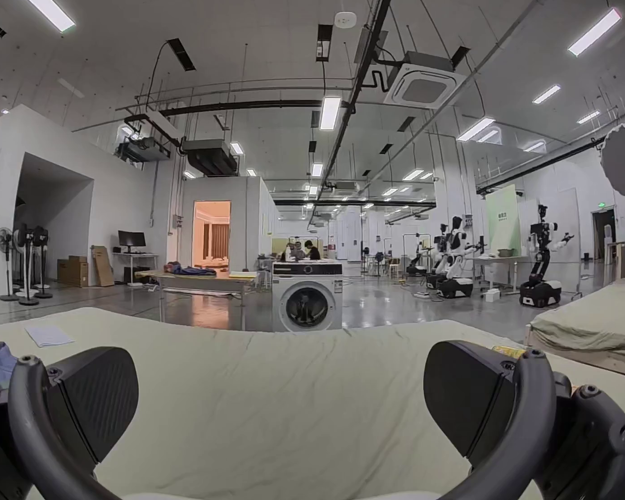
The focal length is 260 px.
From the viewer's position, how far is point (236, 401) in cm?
54.1

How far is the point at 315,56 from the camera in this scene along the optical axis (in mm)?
4695

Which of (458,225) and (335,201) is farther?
(335,201)

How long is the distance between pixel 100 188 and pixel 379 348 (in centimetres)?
611.5

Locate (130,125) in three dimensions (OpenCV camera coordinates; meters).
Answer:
(-4.311, -2.913, 4.542)

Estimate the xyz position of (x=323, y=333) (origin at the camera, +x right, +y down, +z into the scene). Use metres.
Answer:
(0.052, 0.377, 1.123)

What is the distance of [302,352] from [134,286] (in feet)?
18.73

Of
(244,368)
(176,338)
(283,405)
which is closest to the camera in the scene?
(283,405)

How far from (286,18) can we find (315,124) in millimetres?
4514

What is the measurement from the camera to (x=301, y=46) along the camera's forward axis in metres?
4.37

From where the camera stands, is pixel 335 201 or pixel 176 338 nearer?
pixel 176 338

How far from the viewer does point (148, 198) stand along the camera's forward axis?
235.08 inches

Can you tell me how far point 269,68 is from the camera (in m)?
5.03

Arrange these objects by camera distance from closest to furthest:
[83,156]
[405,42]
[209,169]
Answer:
[83,156]
[405,42]
[209,169]

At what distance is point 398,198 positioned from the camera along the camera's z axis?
9293 millimetres

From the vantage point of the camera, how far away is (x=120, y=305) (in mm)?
3197

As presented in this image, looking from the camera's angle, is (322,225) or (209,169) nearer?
(209,169)

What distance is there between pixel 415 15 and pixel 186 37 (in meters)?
4.74

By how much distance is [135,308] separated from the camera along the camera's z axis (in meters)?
3.21

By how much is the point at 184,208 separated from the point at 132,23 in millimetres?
5151

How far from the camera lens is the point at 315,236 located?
8.30 m

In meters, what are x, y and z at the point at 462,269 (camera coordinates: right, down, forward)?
(3.151, 0.478, 4.851)

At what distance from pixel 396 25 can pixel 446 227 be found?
449.8 cm
